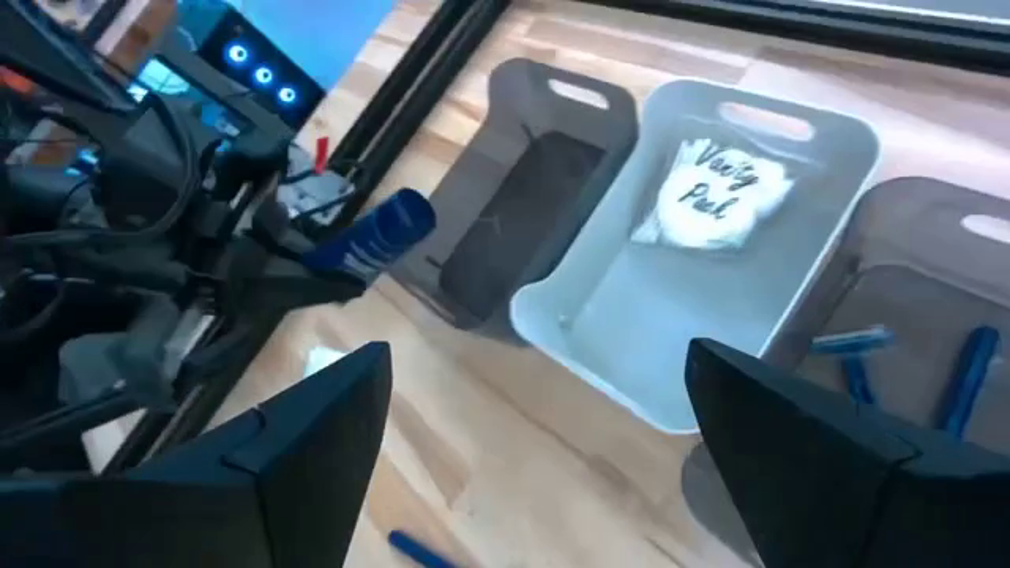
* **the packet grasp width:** 66 mm.
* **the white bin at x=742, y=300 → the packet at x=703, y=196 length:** 73 mm.
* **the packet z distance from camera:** 335 mm.
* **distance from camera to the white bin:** 334 mm.
